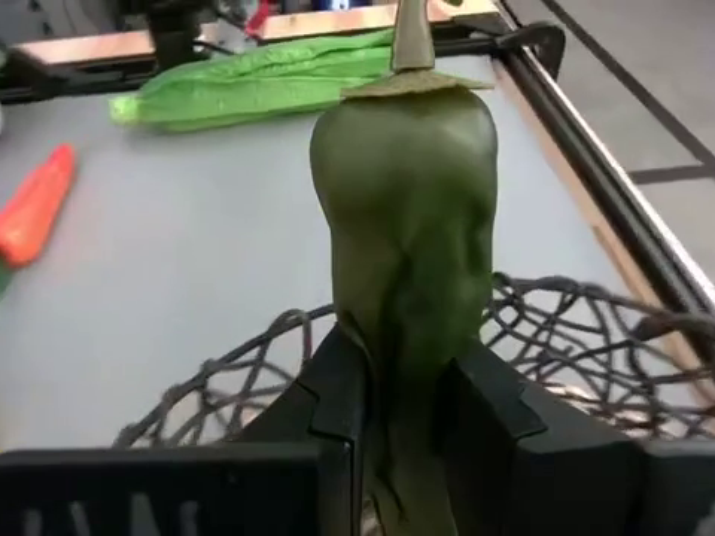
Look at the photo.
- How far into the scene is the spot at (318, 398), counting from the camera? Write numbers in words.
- Seventy millimetres
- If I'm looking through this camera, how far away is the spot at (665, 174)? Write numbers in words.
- One thousand six hundred forty-eight millimetres
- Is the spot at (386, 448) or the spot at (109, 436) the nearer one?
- The spot at (386, 448)
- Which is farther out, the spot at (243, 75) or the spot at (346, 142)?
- The spot at (243, 75)
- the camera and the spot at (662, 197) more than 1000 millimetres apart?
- Yes
